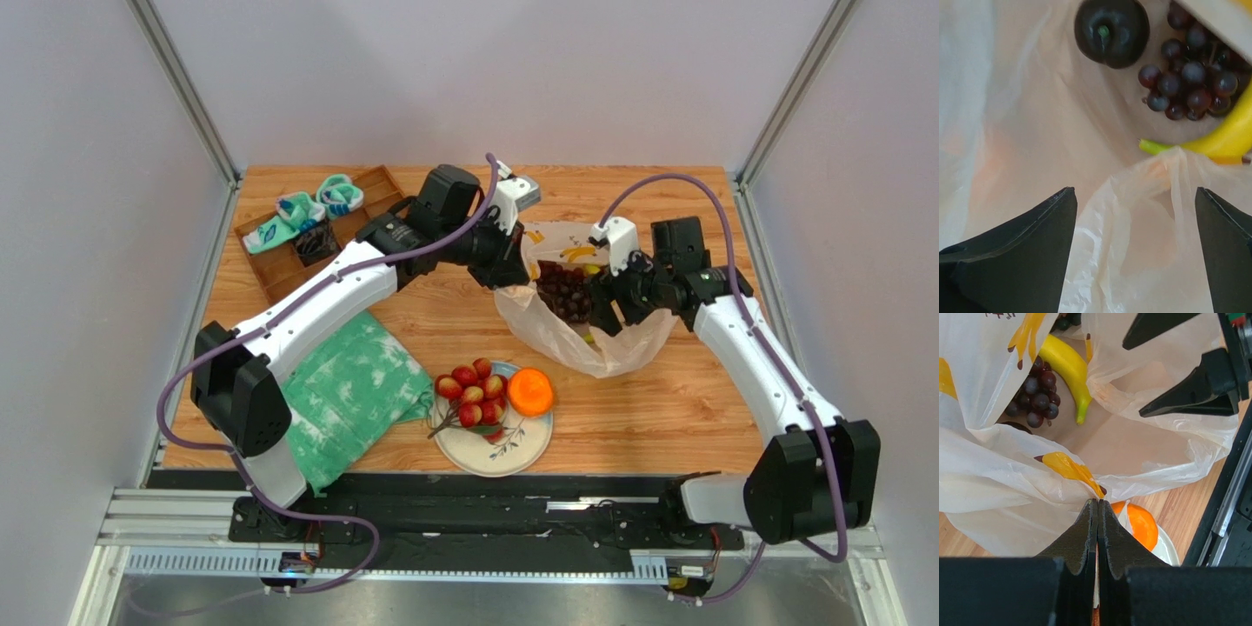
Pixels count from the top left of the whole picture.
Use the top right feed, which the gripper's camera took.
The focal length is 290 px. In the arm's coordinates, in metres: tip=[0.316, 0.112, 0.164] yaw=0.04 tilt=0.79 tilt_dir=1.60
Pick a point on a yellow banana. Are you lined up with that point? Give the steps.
Yellow banana: at (1244, 118)
Going straight down, the gripper lands at: (1137, 164)
Gap right in the picture ~ 0.093 m
Gap up in the picture ~ 0.043 m
Picture right, in the arm's axes = (cos(yaw), sin(yaw)) = (cos(0.04), sin(0.04)) = (0.999, 0.040)
Picture up, in the arm's axes = (-sin(yaw), cos(yaw)) = (-0.040, 0.999)
Move = gap right * picture right + gap up * picture up = 0.093 * (0.999, 0.040) + 0.043 * (-0.040, 0.999) = (0.091, 0.047) m
New position = tip + move = (0.316, 0.112) + (0.091, 0.047) = (0.407, 0.159) m
Length of the move = sqrt(0.091**2 + 0.047**2) = 0.102 m
Lined up (within 0.02 m)? 0.102 >= 0.02, so no
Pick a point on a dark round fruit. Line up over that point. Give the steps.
Dark round fruit: at (1112, 31)
Going straight down, the gripper lands at: (1137, 164)
Gap right in the picture ~ -0.018 m
Gap up in the picture ~ 0.113 m
Picture right, in the arm's axes = (cos(yaw), sin(yaw)) = (cos(0.04), sin(0.04)) = (0.999, 0.040)
Picture up, in the arm's axes = (-sin(yaw), cos(yaw)) = (-0.040, 0.999)
Move = gap right * picture right + gap up * picture up = -0.018 * (0.999, 0.040) + 0.113 * (-0.040, 0.999) = (-0.023, 0.112) m
New position = tip + move = (0.316, 0.112) + (-0.023, 0.112) = (0.293, 0.224) m
Length of the move = sqrt((-0.023)**2 + 0.112**2) = 0.114 m
Lined up before the move (within 0.02 m)? 0.114 >= 0.02, so no
